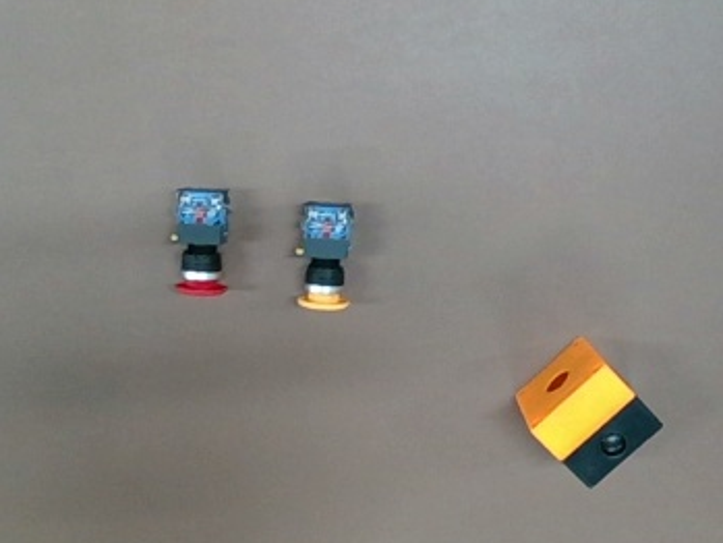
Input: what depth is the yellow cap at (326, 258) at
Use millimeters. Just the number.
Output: 582
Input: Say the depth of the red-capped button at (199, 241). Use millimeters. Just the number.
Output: 580
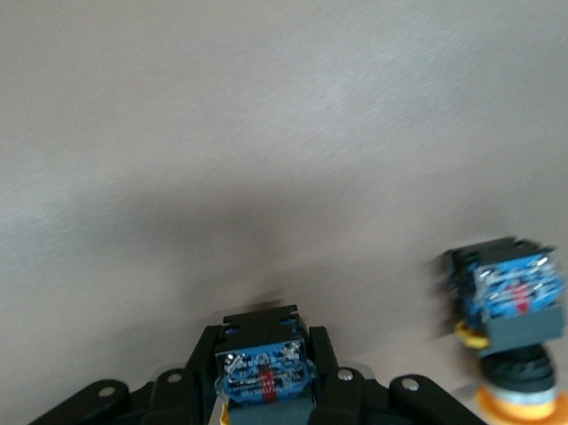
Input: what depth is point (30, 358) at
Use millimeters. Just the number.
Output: 170
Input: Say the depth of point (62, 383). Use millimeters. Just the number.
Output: 172
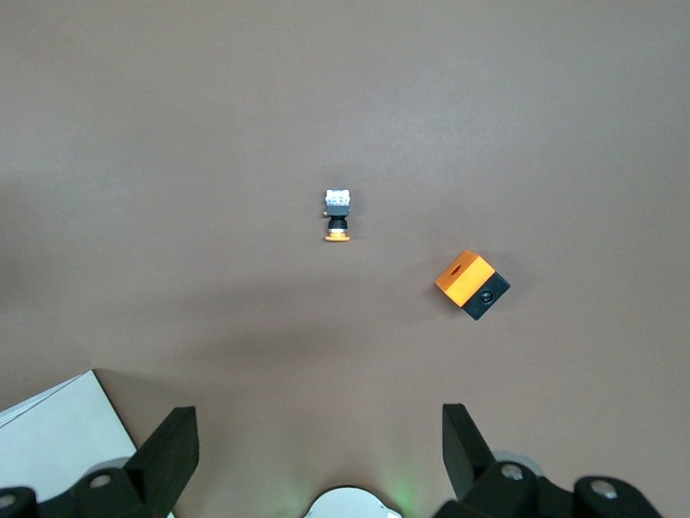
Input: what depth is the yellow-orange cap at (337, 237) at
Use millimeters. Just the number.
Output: 628
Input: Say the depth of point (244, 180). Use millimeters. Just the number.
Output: 643
